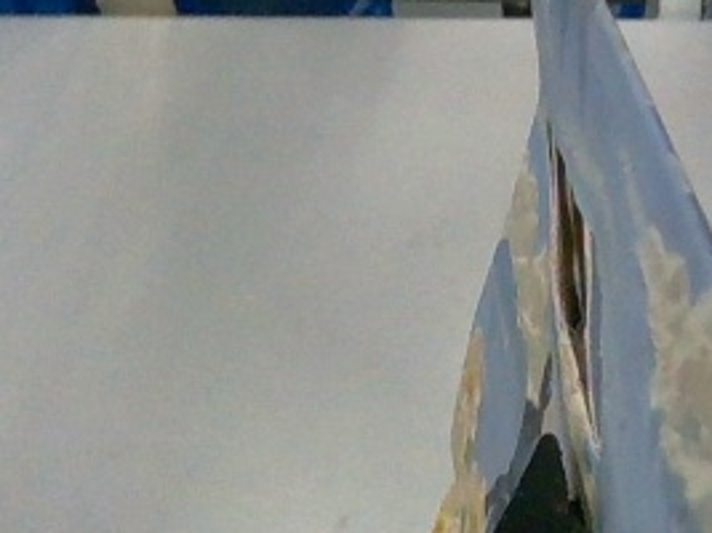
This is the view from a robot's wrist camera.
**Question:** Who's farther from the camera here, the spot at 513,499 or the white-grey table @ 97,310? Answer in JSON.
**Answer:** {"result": "white-grey table @ 97,310"}

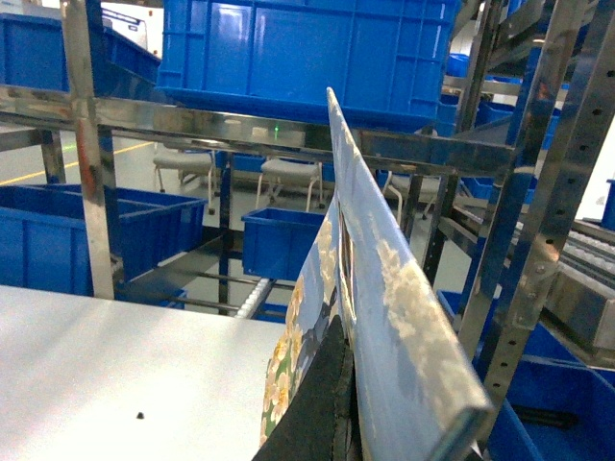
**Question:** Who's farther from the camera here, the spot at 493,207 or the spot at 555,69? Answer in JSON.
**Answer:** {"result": "spot at 493,207"}

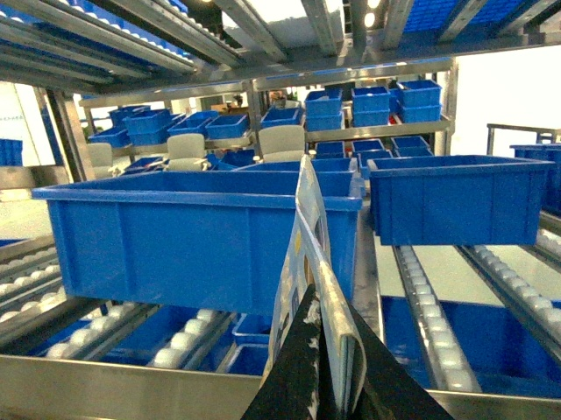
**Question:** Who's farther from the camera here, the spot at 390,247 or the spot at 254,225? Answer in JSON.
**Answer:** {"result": "spot at 390,247"}

